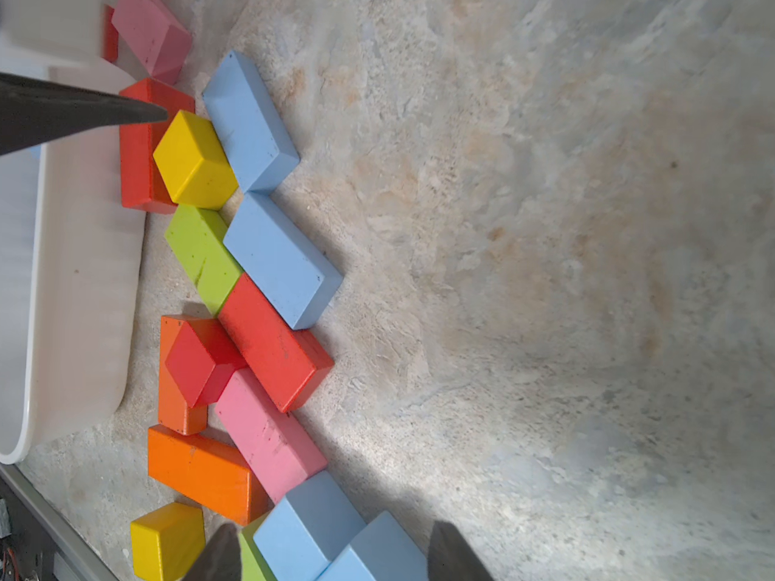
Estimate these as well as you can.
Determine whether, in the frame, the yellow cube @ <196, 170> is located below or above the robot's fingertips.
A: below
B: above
B
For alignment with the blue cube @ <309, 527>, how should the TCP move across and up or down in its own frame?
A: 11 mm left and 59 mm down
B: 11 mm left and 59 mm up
A
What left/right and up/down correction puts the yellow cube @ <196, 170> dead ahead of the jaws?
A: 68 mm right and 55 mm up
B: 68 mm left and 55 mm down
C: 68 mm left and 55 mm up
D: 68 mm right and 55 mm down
C
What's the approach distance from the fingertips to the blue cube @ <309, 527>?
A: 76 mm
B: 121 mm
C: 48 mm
C
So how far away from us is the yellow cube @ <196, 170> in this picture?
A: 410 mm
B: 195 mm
B
